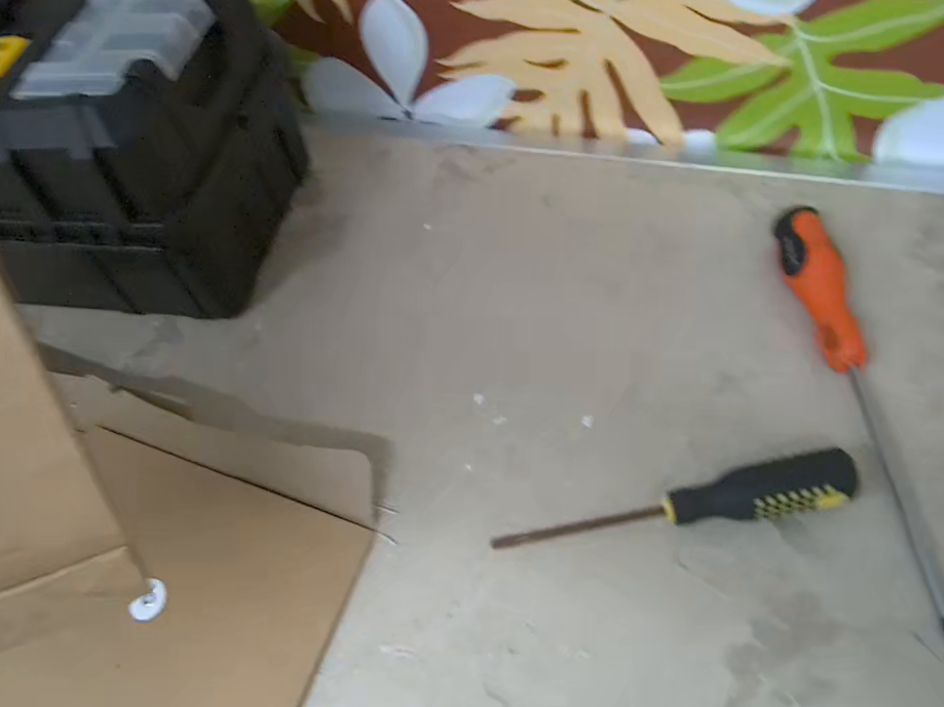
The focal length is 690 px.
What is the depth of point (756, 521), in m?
0.375
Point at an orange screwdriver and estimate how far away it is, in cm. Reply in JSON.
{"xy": [814, 265], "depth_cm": 42.0}
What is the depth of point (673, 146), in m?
0.570
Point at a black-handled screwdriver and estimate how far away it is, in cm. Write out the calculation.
Pixel: (800, 483)
Edge pixels: (494, 547), (855, 473)
Span in the image = sqrt((855 - 494)^2 + (547 - 473)^2) = 369 px
Actual span ≈ 18.9 cm
Depth = focal length * actual span / span in the image = 690 * 18.9 / 369 = 35.3 cm
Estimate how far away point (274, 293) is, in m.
0.560
